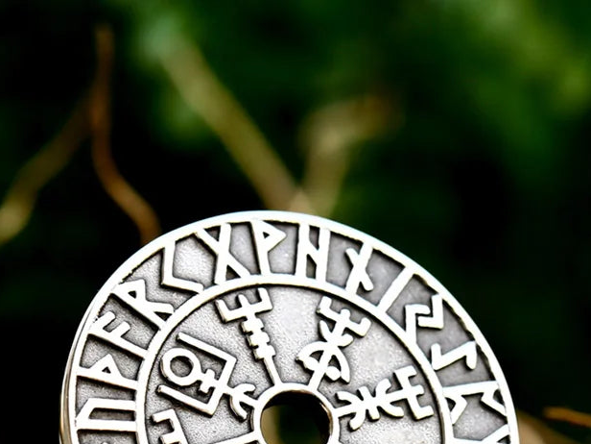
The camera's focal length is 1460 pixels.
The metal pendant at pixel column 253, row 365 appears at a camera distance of 12.7 cm.
